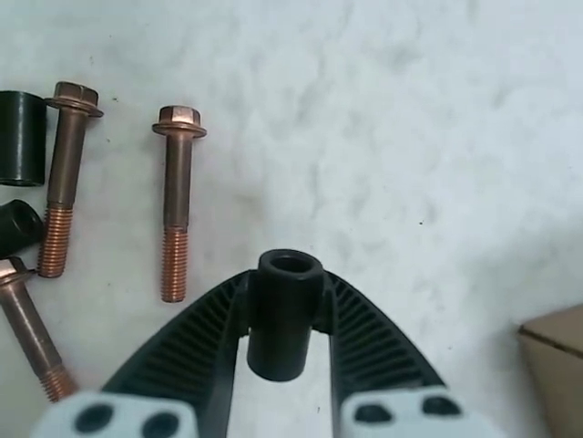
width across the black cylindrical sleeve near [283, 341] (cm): 2
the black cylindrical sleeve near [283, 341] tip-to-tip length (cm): 4
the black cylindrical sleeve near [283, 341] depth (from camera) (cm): 12
